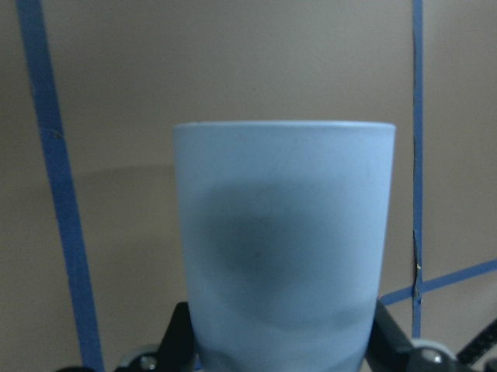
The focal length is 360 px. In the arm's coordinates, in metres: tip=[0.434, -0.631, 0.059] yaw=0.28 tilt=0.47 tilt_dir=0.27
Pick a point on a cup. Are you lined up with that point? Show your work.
Cup: pixel (283, 233)
Where the gripper would land: (276, 316)
Gap right in the image ≈ -0.029 m
Gap up in the image ≈ 0.053 m
Image right, in the arm's axes = (cos(yaw), sin(yaw)) = (cos(0.28), sin(0.28)) = (0.961, 0.276)
Image up, in the arm's axes = (-sin(yaw), cos(yaw)) = (-0.276, 0.961)
Move = gap right · image right + gap up · image up = -0.029 · (0.961, 0.276) + 0.053 · (-0.276, 0.961) = (-0.042, 0.043) m
Goal = tip + move = (0.434, -0.631) + (-0.042, 0.043) = (0.392, -0.588) m
Length of the move = √((-0.042)² + 0.043²) = 0.060 m
Lined up (within 0.02 m)? 0.060 ≥ 0.02, so no
